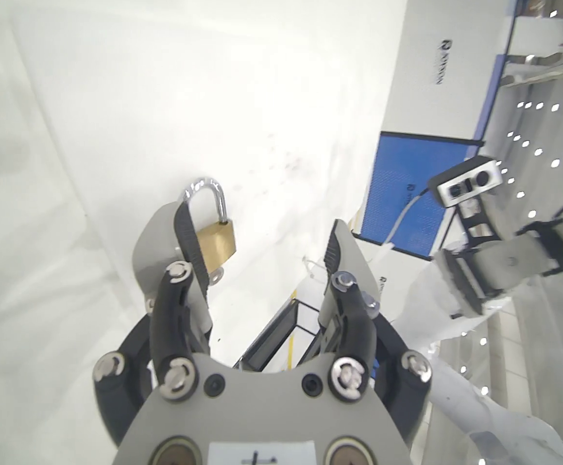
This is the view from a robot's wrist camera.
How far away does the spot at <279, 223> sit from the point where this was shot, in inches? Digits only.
11.2
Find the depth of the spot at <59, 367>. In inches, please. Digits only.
4.7
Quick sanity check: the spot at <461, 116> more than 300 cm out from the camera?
nope
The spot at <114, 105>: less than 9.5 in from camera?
yep
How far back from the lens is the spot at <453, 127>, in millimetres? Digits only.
2244
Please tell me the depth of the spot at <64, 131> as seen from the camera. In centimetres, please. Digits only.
8.8
